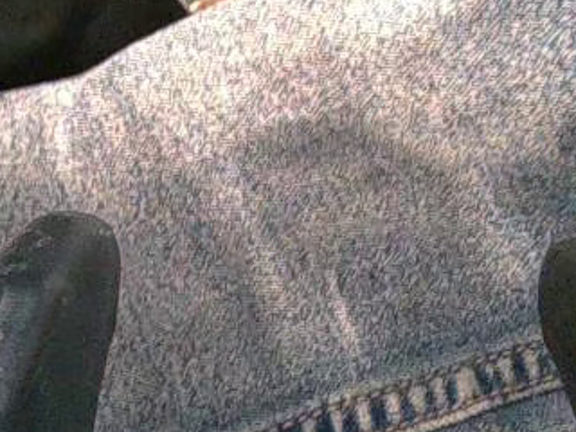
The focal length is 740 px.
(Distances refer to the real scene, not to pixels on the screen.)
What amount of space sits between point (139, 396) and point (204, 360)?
0.55 inches

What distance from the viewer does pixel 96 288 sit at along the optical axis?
0.309 feet

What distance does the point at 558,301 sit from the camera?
0.351ft

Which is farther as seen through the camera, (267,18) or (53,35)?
(53,35)

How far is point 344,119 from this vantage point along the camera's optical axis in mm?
118

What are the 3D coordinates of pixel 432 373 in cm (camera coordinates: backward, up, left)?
(-12.3, -2.6, -2.4)

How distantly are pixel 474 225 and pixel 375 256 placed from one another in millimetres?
17

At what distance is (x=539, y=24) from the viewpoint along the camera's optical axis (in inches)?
4.13

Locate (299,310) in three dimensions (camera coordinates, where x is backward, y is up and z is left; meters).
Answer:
(-0.125, -0.016, -0.002)

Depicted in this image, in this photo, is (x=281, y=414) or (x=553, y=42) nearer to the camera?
(x=553, y=42)

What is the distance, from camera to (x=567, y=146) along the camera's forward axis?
111 mm

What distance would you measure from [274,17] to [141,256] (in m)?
0.046

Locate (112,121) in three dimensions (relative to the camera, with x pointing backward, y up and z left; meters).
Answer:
(-0.129, 0.016, 0.031)

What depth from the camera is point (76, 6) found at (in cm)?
13.9

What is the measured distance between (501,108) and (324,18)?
30 millimetres

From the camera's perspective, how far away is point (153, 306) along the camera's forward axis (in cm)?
12.8

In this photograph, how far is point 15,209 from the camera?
13.1 cm

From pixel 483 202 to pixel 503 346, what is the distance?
2.4cm

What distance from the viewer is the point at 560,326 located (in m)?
0.107

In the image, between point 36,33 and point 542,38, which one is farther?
point 36,33

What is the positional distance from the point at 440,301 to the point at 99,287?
5.6 centimetres
